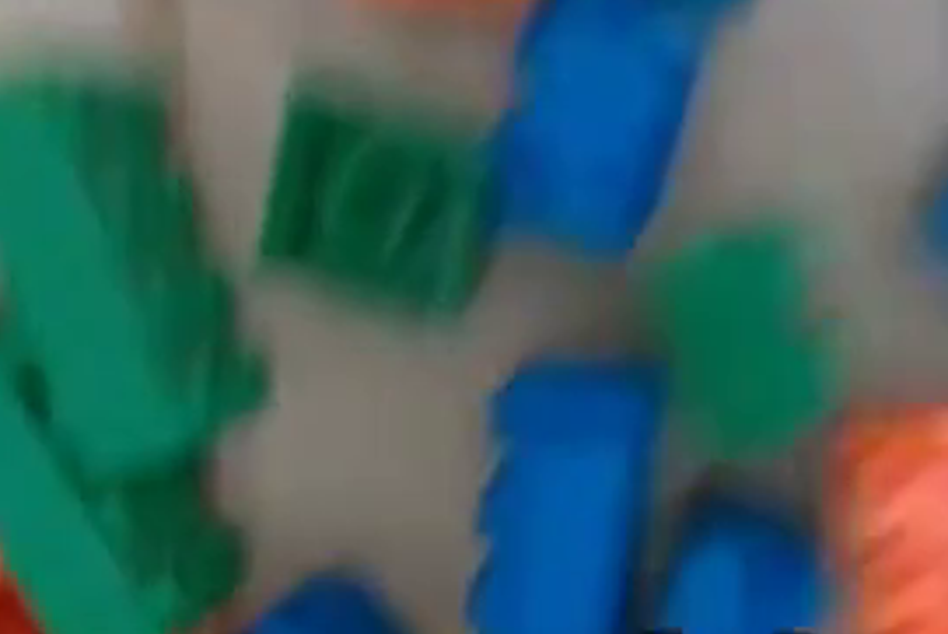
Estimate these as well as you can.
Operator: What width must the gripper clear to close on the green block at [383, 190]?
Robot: Roughly 34mm.
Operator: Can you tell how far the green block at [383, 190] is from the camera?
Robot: Roughly 175mm.
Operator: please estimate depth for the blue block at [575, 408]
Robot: 170mm or so.
